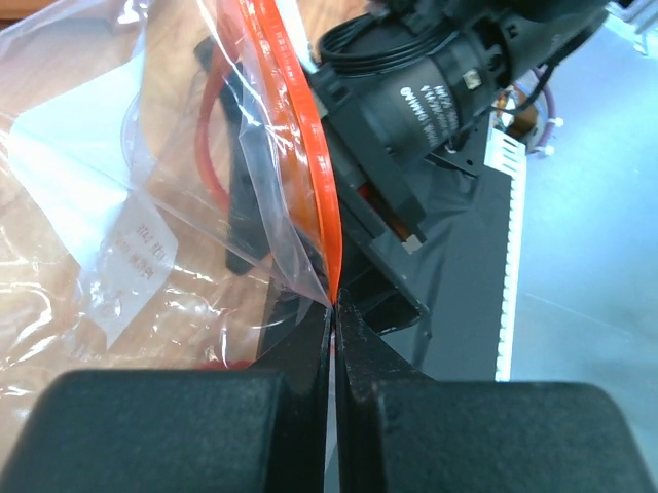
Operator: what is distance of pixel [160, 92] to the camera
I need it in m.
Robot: 0.284 m
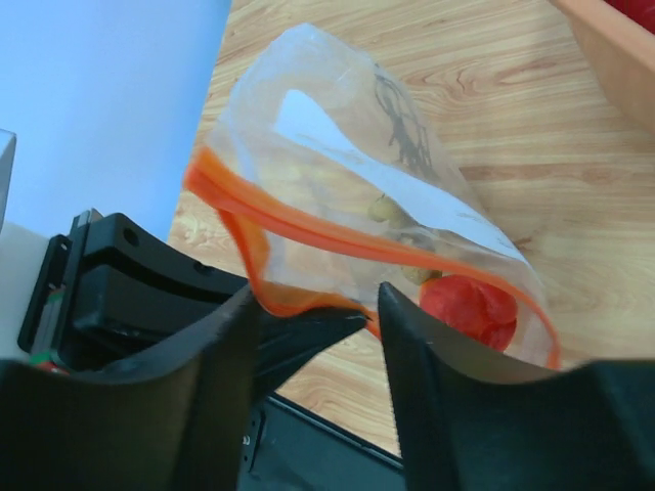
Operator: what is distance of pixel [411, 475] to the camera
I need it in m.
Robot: 0.106 m
